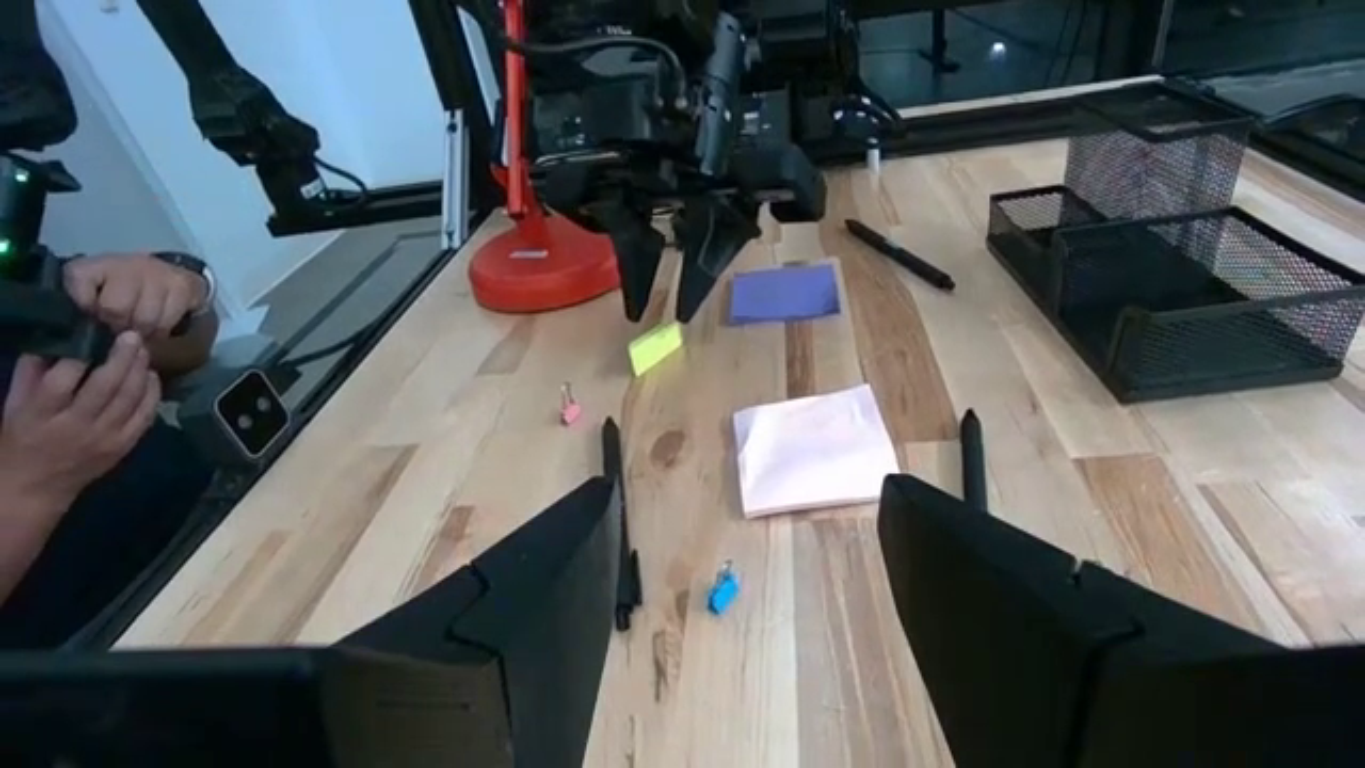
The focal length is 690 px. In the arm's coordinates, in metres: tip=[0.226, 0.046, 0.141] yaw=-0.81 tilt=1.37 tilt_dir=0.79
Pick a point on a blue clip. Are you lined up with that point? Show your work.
Blue clip: at (724, 587)
Spot straight below the gripper: below the image
Error right in the image ≈ -0.024 m
Error up in the image ≈ 0.118 m
Image right, in the arm's axes = (cos(yaw), sin(yaw)) = (cos(-0.81), sin(-0.81)) = (0.689, -0.724)
Image up, in the arm's axes = (-sin(yaw), cos(yaw)) = (0.724, 0.689)
Move = error right × image right + error up × image up = -0.024 × (0.689, -0.724) + 0.118 × (0.724, 0.689) = (0.069, 0.099) m
Target = tip + move = (0.226, 0.046) + (0.069, 0.099) = (0.295, 0.145) m
Distance to move = √(0.069² + 0.099²) = 0.121 m
Lined up (within 0.02 m)? 0.121 ≥ 0.02, so no
